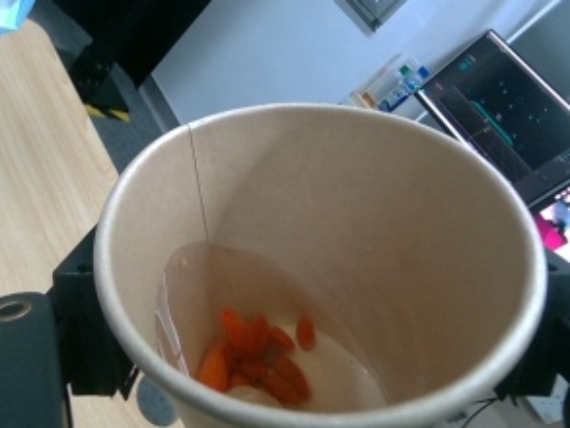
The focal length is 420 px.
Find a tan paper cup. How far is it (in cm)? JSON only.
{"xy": [327, 193], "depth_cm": 11.4}
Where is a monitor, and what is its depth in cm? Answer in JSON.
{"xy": [491, 102], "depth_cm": 156.0}
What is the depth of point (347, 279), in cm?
12.4
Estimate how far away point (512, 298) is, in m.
0.067
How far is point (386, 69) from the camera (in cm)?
137.5
